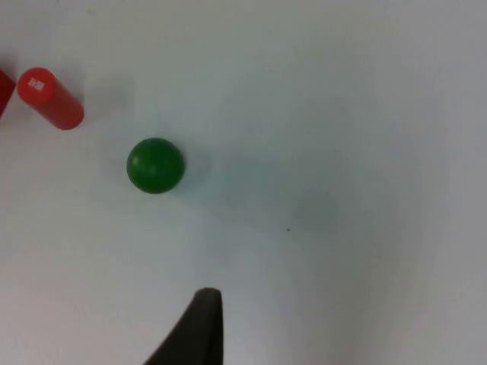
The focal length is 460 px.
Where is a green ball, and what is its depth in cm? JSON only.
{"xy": [155, 166], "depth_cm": 35.0}
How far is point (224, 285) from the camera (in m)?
0.36
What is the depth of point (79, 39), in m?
0.42
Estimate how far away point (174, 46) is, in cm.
41.4
